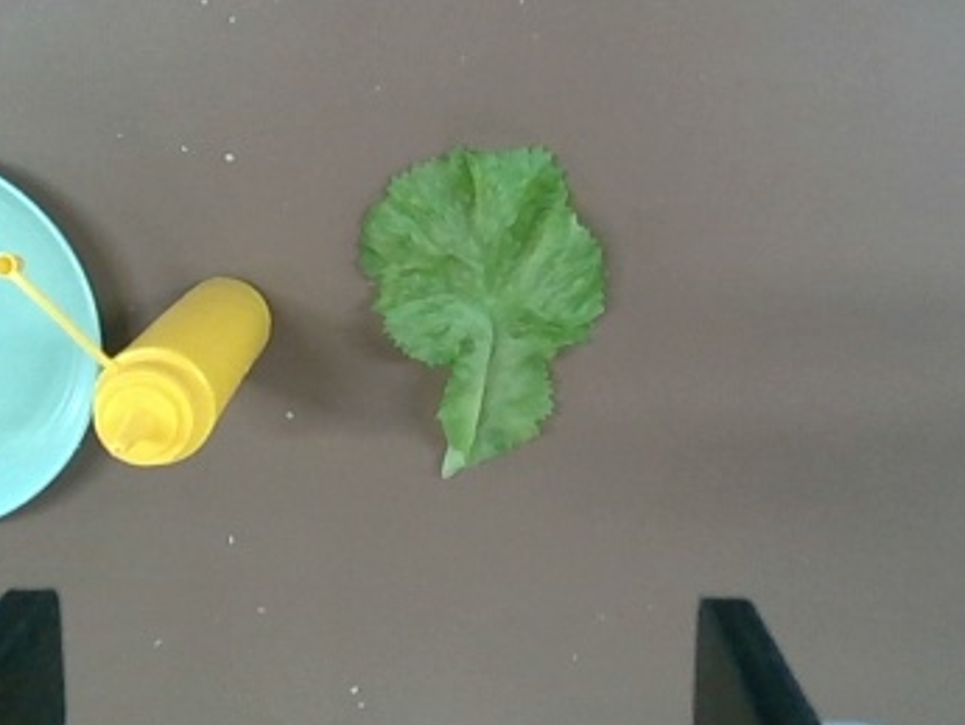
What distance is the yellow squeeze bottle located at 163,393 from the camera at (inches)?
15.9 inches
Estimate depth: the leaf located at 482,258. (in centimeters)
53.8 centimeters
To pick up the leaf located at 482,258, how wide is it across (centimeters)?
11.1 centimeters
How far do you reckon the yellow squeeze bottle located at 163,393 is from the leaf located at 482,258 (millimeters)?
187 millimeters
